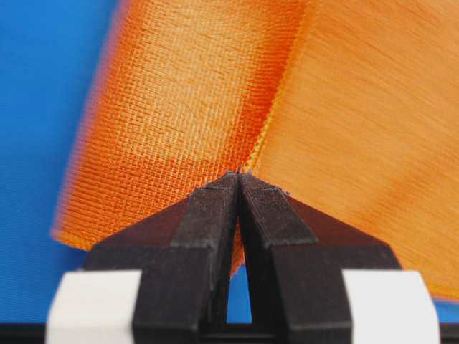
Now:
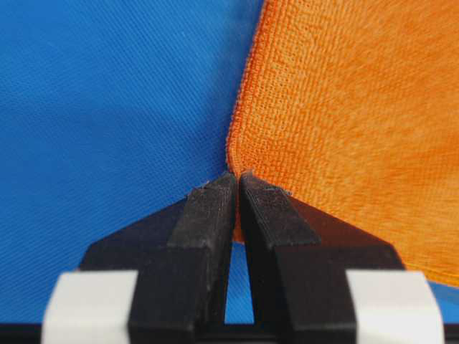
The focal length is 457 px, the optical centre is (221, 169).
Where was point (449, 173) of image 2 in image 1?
[393, 214]
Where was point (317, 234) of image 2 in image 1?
on the gripper
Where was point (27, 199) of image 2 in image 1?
[18, 267]
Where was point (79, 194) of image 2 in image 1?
[65, 259]
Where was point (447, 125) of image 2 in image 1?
[386, 172]
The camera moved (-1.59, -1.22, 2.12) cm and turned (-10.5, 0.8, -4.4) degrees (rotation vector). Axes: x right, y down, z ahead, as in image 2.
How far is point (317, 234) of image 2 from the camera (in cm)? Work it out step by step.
In image 1: it moves with the camera, so can't triangulate
Depth: about 8.5 cm
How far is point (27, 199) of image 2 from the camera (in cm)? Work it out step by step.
In image 1: (18, 267)
Lens distortion: small
Without the rotation = (18, 267) rotated by (10.5, -0.8, 4.4) degrees = (11, 166)
Parallax in y = 166 - 199 = -33 px
Pixels from centre = 166 - 169 = -3 px
Depth = (focal length * move down - pixels from centre * move ahead) / parallax = (457 * (-1.22) - (-3) * 2.12) / (-33) = (-557.54 - (-6.36)) / (-33) = -551.18 / (-33) = 16.7 cm
